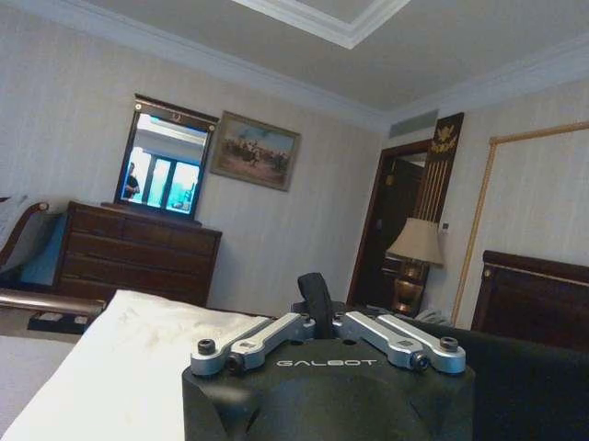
camera-to-point (347, 66) distance = 3.08 m
distance from camera to point (352, 85) = 3.42 m
point (315, 31) z distance from camera = 2.62 m
line length point (64, 33) to point (410, 214) = 3.44 m
point (410, 214) observed depth = 3.62 m
more distant: point (21, 256) or point (64, 33) = point (64, 33)
